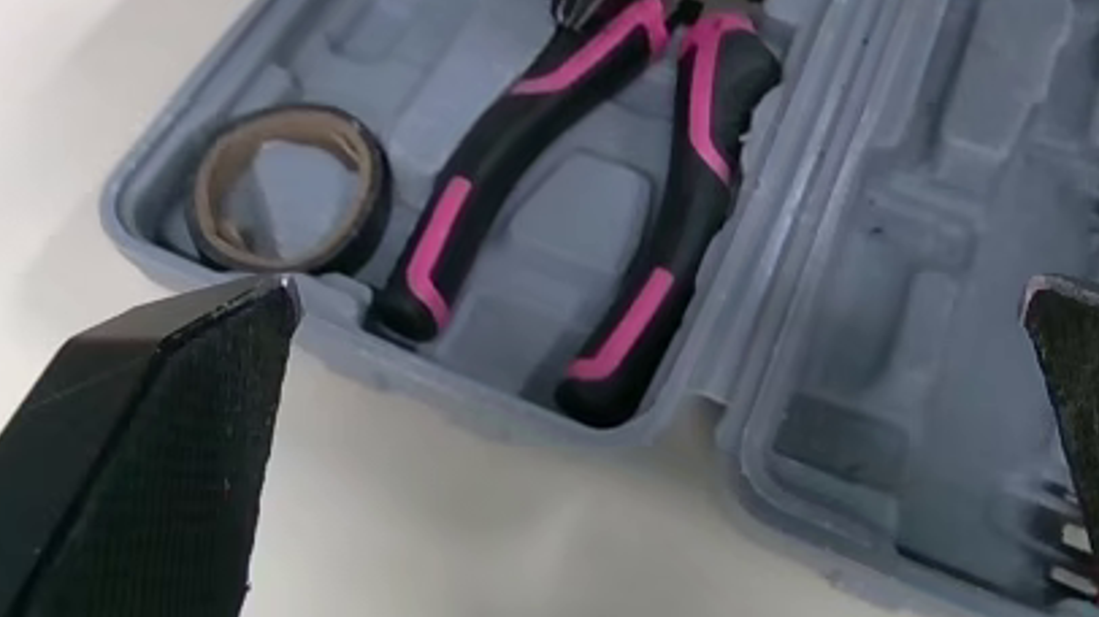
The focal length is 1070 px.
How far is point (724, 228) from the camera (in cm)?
21.8
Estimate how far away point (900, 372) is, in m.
0.209
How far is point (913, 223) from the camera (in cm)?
22.6
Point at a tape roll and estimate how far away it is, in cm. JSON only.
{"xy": [326, 128], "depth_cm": 23.2}
